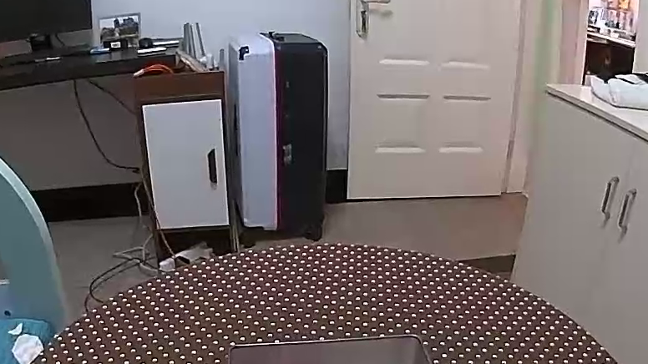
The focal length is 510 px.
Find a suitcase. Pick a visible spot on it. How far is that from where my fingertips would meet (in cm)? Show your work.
Where the fingertips would meet: at (262, 361), depth ≈ 13.1 cm
Suitcase: at (273, 73), depth ≈ 173.4 cm
Forward = object depth - fingertip depth = 173.4 - 13.1 = 160.3 cm
Right of the fingertips ≈ 3.6 cm
Down from the fingertips ≈ -57.7 cm
Total distance = √(forward² + right² + down²) = √(160.3² + 3.6² + (-57.7)²) = 170.4 cm
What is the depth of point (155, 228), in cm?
182.6
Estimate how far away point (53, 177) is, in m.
2.327
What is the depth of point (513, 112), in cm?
221.7
